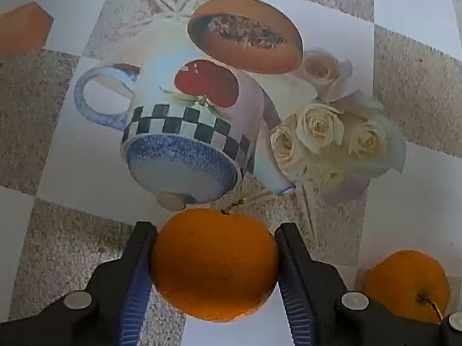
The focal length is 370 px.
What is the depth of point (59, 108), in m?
0.138
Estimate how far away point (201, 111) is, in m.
0.146
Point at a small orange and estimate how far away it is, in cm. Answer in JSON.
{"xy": [212, 260], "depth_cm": 9.6}
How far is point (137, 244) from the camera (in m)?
0.102
